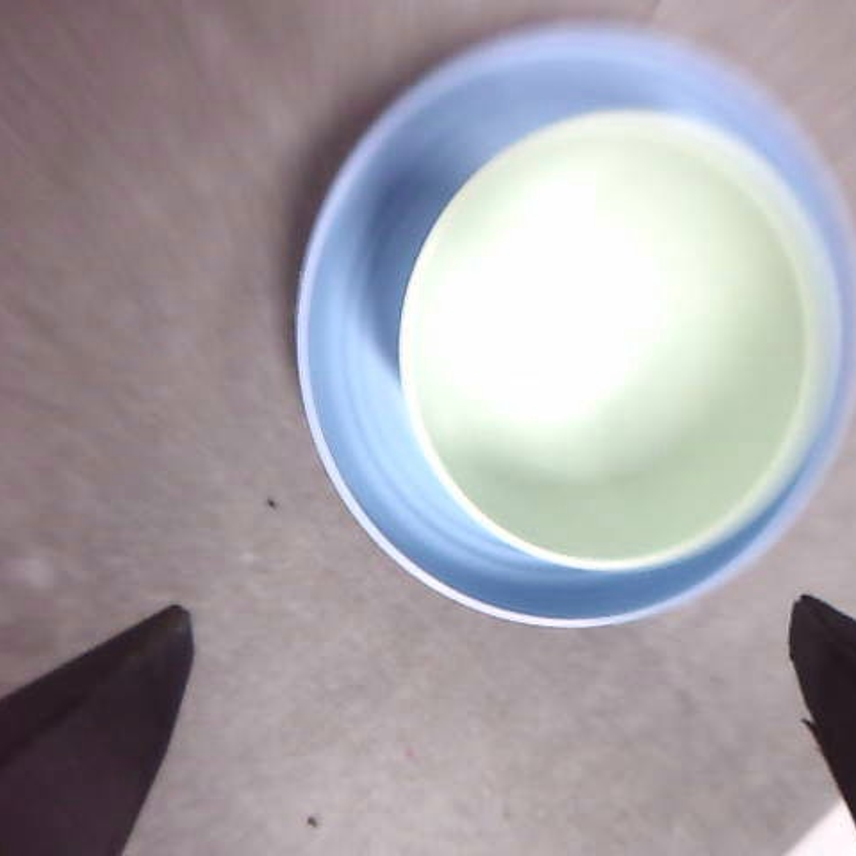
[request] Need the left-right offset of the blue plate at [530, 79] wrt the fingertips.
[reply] Right 1.1 cm.
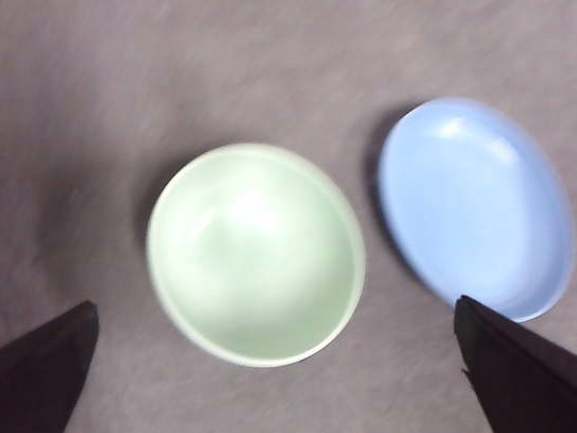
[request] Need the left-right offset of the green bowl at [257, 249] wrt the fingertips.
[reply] Left 1.6 cm.
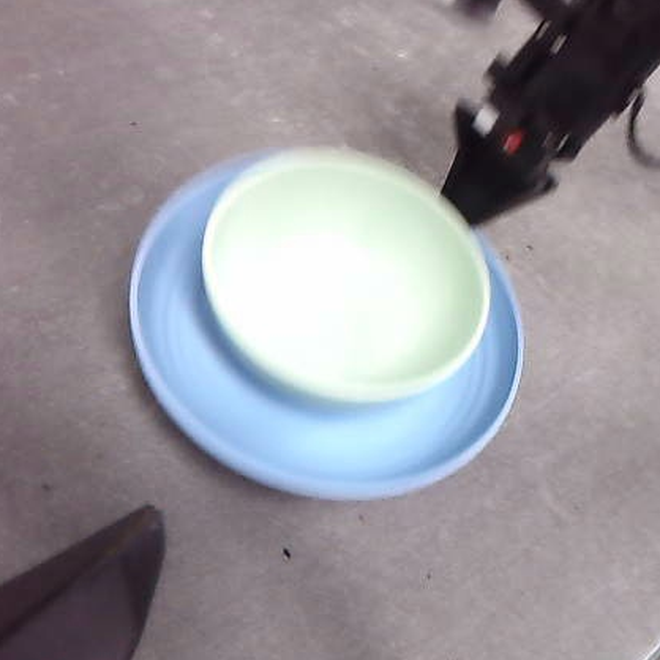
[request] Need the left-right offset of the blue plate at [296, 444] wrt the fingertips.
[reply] Left 7.1 cm.
